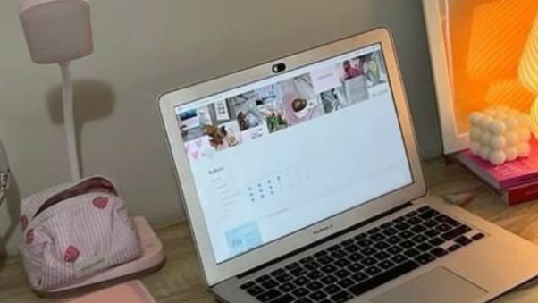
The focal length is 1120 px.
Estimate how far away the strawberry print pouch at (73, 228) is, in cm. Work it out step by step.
Endpoints: (21, 250), (132, 218)
Real size: about 13.5 cm
Apparent size = sqrt((132 - 21)^2 + (250 - 218)^2) = 116 px
Distance from the camera = focal length * real size / apparent size = 1120 * 13.5 / 116 = 130.3 cm
